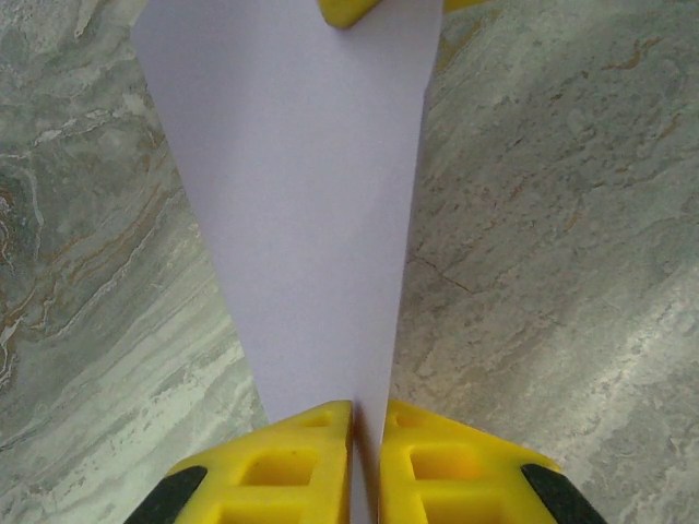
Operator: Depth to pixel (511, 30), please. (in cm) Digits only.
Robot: 12.0
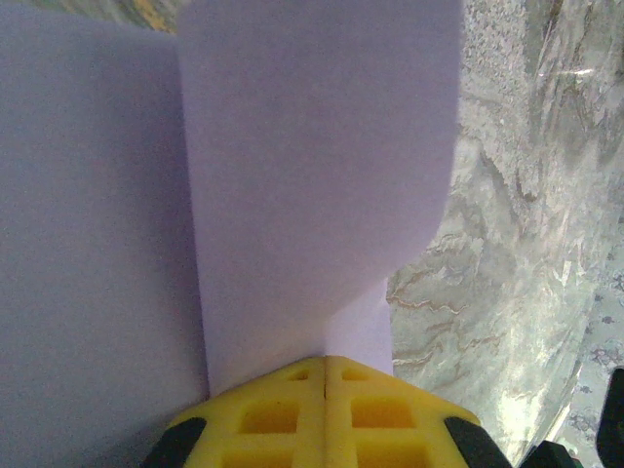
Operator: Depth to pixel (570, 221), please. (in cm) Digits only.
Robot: 26.2
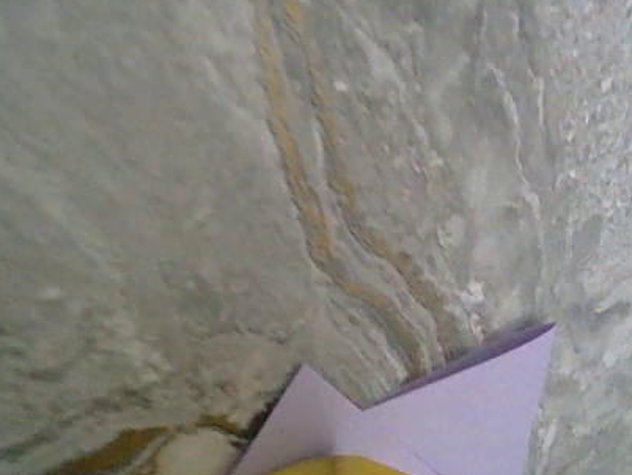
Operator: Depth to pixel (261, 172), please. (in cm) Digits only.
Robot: 6.9
